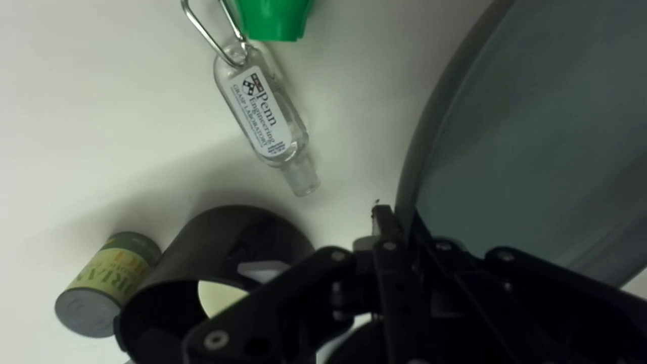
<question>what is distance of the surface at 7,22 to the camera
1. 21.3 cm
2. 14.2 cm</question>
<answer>1</answer>
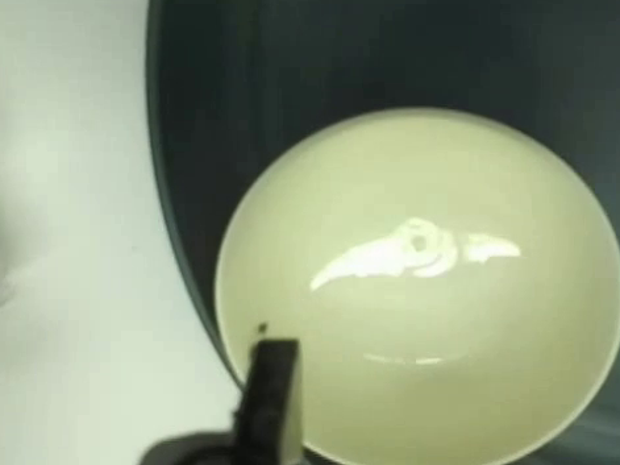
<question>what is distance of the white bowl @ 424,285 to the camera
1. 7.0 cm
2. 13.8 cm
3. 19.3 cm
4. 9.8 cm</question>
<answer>3</answer>
